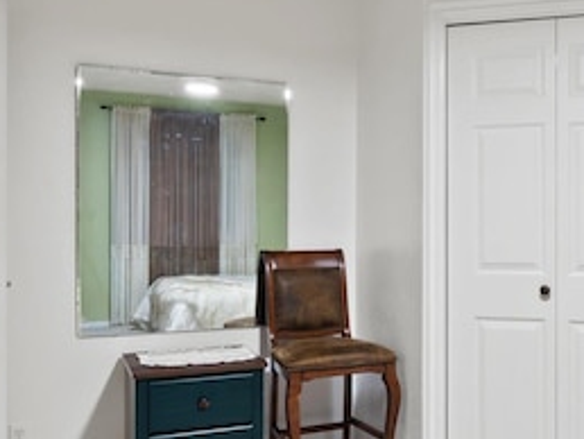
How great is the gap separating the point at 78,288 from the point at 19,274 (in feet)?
0.81

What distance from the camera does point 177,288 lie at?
3911 mm

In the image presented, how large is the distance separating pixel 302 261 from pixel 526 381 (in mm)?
1251

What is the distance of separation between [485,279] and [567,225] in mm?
433

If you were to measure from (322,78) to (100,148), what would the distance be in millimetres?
1146

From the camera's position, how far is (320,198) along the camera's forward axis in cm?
411

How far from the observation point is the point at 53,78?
375 cm

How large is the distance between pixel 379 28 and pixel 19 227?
1.92m

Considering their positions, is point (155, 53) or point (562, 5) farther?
point (155, 53)

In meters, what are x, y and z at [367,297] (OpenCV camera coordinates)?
(0.41, 0.41, 4.03)

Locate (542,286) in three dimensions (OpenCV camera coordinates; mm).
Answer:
(1071, 287, 3181)

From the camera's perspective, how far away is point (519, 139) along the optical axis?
3.23m

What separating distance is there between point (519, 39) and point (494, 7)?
0.17 m

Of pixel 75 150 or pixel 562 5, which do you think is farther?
pixel 75 150

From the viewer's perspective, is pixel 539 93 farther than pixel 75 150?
No

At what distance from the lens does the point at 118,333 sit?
3826 mm

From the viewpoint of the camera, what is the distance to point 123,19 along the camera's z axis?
383 cm

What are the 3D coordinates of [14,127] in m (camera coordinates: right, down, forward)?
(-1.18, -0.40, 3.71)

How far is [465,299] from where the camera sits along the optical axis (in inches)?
132

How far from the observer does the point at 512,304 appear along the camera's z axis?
128 inches

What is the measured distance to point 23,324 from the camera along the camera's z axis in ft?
12.2
